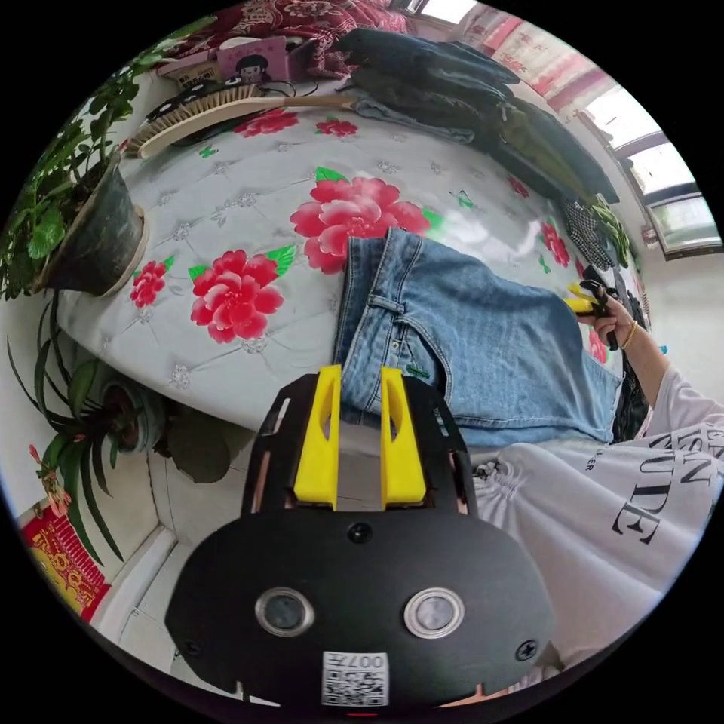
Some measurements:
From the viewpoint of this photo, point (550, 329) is 32.4 cm away.
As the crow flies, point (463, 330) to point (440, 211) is 23.2 cm.
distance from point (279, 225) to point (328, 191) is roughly 10.1 cm
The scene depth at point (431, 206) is 30.8 cm.
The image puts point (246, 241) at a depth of 25.1 cm.
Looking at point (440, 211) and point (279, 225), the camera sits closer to point (279, 225).
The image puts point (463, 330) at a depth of 28.4 cm.
